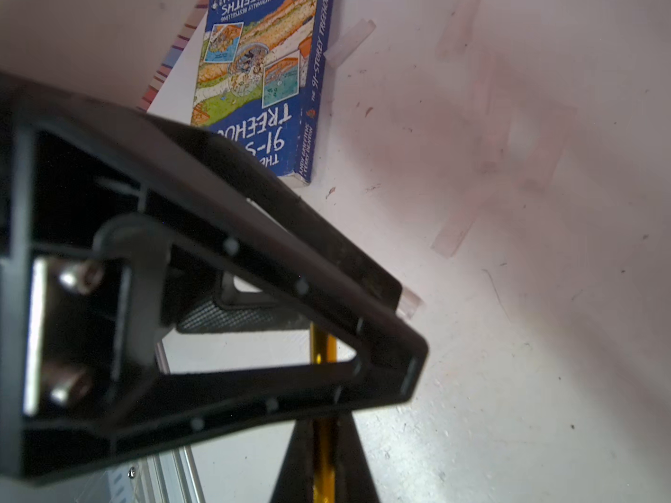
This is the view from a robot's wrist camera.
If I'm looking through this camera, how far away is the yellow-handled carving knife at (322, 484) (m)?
The camera is 0.068 m from the yellow-handled carving knife at (322, 484).
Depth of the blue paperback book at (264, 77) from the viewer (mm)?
Roughly 278 mm.
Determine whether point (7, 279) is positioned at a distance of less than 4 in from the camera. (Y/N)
Y
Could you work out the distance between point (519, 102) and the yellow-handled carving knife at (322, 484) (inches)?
About 8.3 in.
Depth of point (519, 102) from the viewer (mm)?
Around 191 mm.
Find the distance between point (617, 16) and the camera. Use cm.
Approximately 17.3 cm.
